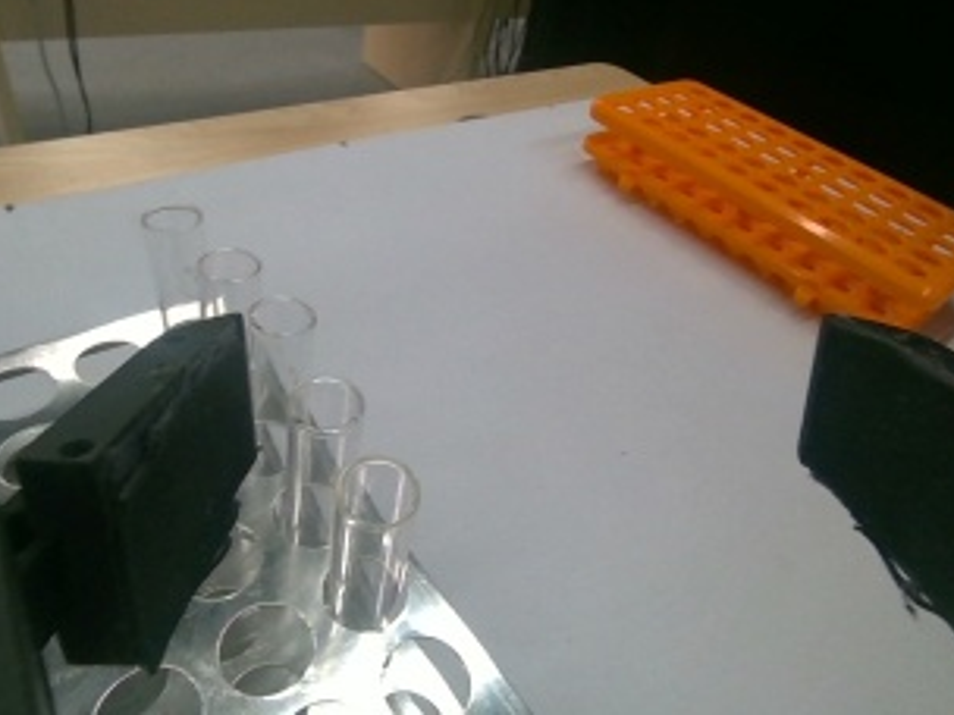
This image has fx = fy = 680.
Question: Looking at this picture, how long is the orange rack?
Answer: 0.233m.

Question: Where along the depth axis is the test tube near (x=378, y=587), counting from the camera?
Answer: 0.151m.

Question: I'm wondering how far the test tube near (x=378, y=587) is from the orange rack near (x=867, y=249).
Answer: 0.342m.

